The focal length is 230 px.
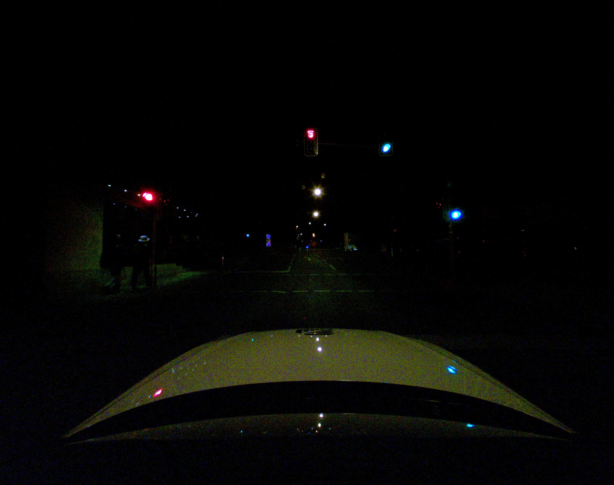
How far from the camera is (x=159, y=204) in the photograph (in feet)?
25.2

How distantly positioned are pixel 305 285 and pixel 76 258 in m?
6.81

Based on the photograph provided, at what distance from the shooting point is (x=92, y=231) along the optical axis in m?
7.04

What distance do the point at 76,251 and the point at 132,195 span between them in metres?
2.28

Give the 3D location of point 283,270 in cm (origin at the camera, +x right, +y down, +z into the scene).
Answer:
(-160, 166, 1325)

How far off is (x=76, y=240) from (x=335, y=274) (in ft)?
30.4

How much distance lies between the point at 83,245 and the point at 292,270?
343 inches

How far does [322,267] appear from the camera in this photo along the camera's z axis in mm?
14699

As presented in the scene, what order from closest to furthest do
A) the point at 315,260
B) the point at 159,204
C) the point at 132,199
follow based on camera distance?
1. the point at 159,204
2. the point at 132,199
3. the point at 315,260

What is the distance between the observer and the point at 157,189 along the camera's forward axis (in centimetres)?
921

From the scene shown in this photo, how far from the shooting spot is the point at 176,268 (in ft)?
38.1

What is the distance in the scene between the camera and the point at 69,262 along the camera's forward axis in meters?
6.36

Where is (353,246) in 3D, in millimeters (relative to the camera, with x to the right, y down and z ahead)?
(5807, 772, 31524)

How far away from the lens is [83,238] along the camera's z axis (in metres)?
6.74

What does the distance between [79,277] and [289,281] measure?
21.0 ft

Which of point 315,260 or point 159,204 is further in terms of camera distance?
point 315,260

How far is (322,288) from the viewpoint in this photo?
7823 millimetres

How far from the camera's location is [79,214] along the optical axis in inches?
263

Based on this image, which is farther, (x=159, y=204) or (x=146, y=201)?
(x=146, y=201)

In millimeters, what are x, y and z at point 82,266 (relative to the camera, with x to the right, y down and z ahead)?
(-6670, 742, 6708)

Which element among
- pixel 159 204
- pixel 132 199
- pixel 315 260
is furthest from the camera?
pixel 315 260

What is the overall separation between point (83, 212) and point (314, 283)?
7505mm
